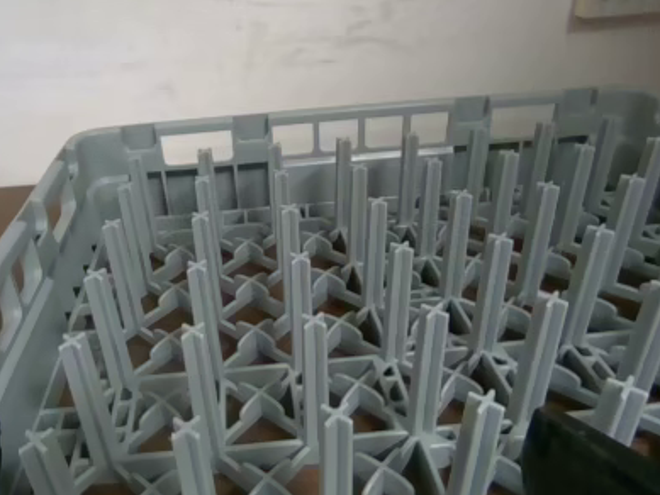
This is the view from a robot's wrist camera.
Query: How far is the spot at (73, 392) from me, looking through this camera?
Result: about 23.5 centimeters
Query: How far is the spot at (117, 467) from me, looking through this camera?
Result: about 25.7 centimeters
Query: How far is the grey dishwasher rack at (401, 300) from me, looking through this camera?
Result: about 31.8 centimeters
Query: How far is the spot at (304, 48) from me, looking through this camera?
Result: about 56.4 centimeters
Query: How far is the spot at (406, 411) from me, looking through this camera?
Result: about 29.9 centimeters
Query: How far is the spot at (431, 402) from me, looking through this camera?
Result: about 27.5 centimeters
